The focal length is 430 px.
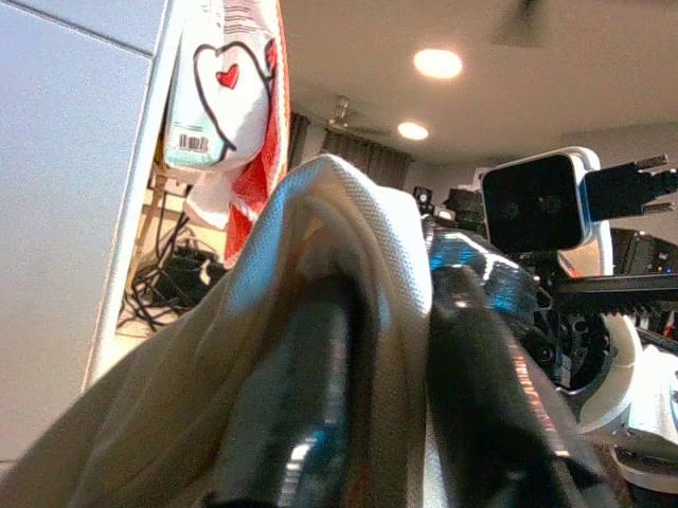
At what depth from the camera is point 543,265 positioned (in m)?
0.174

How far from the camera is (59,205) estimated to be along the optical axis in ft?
0.938

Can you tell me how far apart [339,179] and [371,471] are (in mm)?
51

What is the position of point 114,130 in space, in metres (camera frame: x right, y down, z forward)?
(-0.159, -0.086, 0.297)

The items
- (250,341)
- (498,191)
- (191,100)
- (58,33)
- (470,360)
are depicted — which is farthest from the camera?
(191,100)

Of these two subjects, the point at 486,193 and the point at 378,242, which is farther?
the point at 486,193

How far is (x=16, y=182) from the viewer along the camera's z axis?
0.891ft

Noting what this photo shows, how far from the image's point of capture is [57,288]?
295 millimetres

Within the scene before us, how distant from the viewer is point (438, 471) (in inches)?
2.76

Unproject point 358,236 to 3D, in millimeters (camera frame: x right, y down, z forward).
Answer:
(3, -3, 78)

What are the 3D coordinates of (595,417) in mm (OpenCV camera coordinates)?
(98, 63, 165)

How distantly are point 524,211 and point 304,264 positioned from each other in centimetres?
13.3

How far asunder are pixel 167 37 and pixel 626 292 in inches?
14.24

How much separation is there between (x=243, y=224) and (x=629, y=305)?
18.73 inches

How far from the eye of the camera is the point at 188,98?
500 mm

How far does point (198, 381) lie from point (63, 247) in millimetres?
262

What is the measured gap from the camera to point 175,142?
0.501m

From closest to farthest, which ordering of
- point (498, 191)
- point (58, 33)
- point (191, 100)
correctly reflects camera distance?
point (498, 191) < point (58, 33) < point (191, 100)

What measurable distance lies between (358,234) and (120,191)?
28.0 centimetres

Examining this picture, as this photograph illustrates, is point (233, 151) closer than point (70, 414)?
No

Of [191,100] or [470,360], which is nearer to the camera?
[470,360]

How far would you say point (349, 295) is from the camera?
7.8 centimetres

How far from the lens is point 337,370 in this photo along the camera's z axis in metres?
0.063
